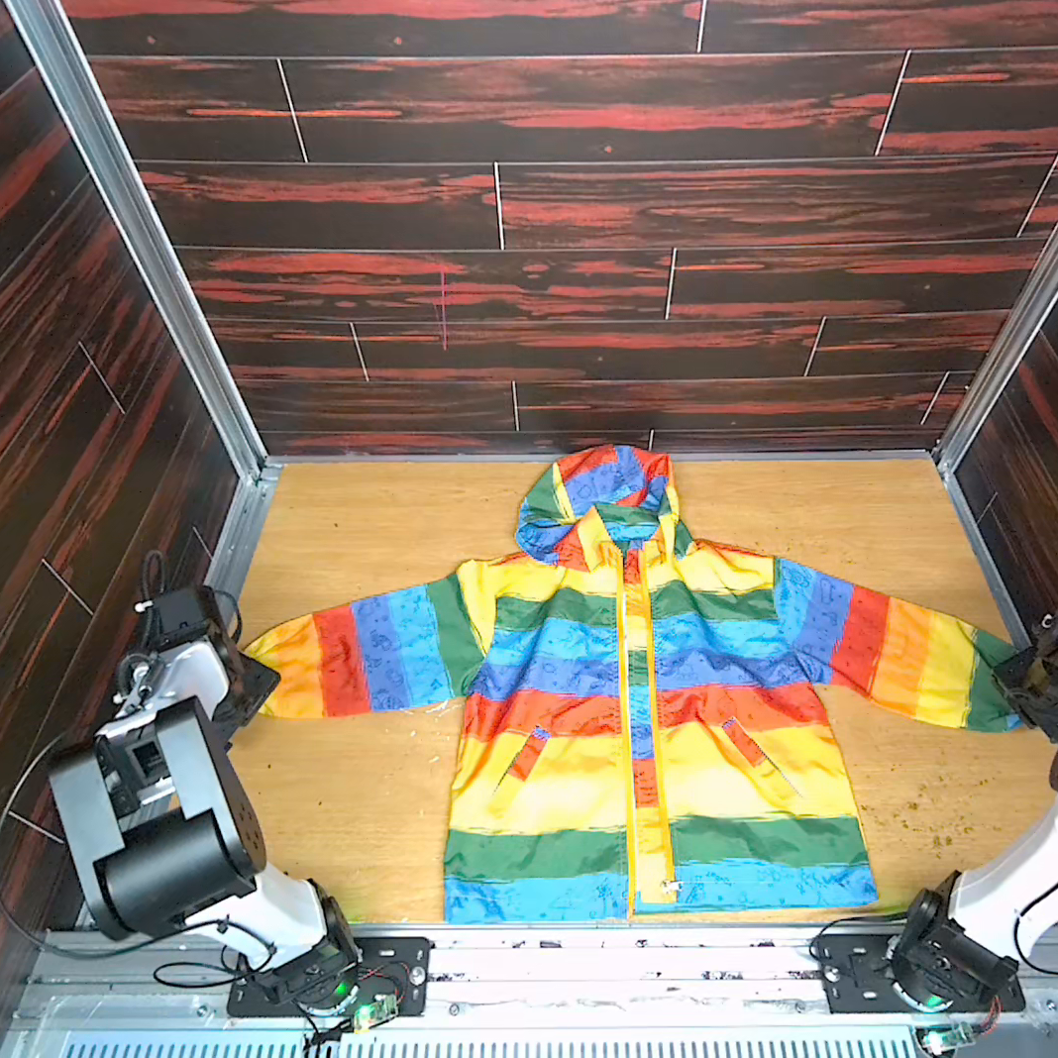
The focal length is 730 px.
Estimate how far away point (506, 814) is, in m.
0.852
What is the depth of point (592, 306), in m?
1.024
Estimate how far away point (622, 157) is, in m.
0.853
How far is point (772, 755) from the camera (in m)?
0.903
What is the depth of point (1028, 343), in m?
1.051
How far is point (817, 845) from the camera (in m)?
0.829
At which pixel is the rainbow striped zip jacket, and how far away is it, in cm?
(633, 705), 94.4 cm
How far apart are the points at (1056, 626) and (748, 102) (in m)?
0.649
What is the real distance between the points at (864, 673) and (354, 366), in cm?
85.5
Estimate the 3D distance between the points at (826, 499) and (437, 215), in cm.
72.5
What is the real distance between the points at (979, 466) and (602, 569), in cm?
65.1
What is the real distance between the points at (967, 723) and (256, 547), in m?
1.033
